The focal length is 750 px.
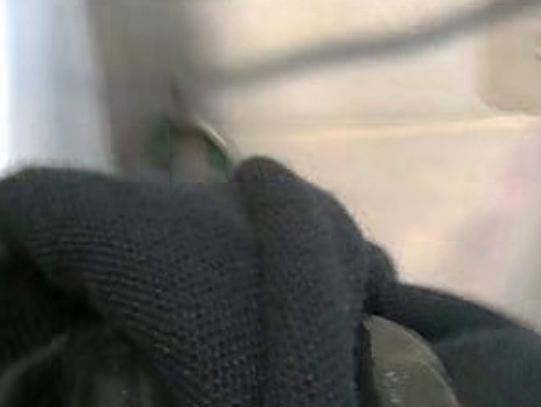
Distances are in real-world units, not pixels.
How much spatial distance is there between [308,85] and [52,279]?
1.239ft

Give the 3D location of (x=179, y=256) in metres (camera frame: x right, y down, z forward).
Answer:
(-0.010, 0.006, 0.078)

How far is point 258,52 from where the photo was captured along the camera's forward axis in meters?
0.45

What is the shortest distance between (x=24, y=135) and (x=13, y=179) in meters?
0.14

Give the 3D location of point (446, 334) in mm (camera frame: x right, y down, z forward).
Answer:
(23, 17, 101)

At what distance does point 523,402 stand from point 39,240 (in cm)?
6.1

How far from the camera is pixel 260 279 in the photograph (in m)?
0.08

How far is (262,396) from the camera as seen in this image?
6.7 centimetres

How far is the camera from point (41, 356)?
0.286 feet

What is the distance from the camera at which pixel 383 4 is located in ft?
1.42

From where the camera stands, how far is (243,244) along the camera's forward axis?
0.266ft

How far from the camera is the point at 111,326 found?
7.9cm

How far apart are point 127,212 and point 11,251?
0.058ft

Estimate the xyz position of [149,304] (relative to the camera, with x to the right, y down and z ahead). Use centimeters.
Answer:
(-1.2, 1.0, 7.4)

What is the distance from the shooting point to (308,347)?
71mm

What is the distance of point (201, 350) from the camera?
69 millimetres

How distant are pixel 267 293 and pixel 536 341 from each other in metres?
0.05
